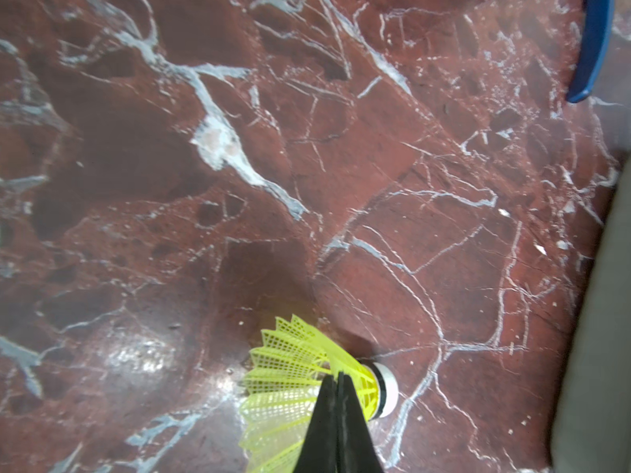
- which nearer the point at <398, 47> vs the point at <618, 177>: The point at <398, 47>
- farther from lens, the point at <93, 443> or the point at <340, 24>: The point at <340, 24>
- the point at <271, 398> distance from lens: 14.1 cm
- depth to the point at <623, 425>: 15.7 cm
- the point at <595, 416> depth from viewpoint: 17.4 cm
